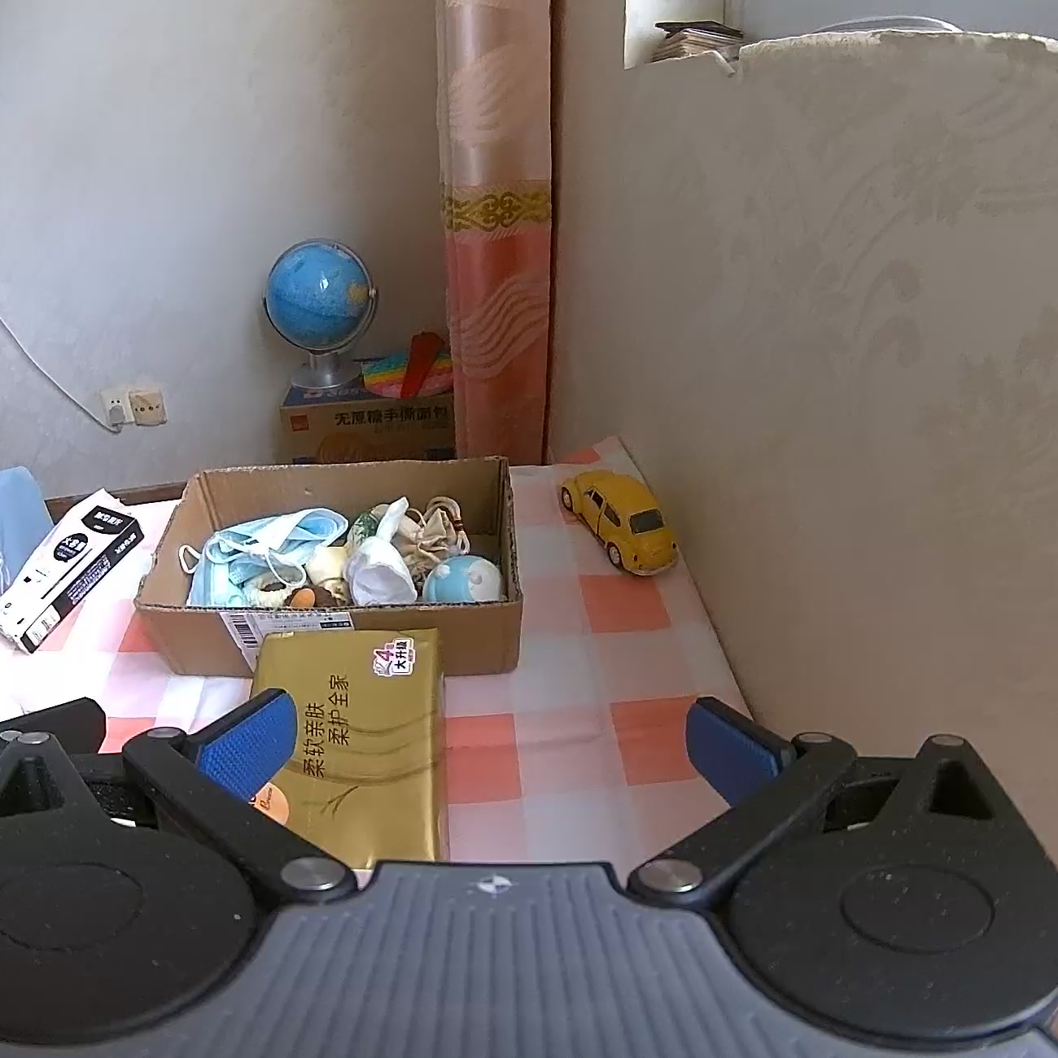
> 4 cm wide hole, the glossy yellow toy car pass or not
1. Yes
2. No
2
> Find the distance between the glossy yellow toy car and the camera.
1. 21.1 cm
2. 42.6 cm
2
